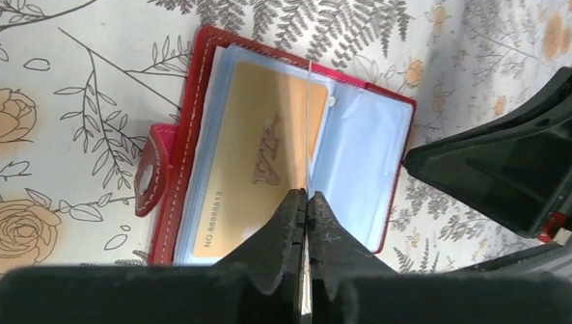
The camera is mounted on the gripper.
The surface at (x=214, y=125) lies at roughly 6.7 in from the camera.
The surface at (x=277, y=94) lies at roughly 7.2 in from the camera.
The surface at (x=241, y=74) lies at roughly 6.7 in from the camera.
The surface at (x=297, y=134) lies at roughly 7.7 in from the camera.
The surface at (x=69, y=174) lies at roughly 5.9 in from the camera.
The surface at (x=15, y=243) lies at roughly 5.7 in from the camera.
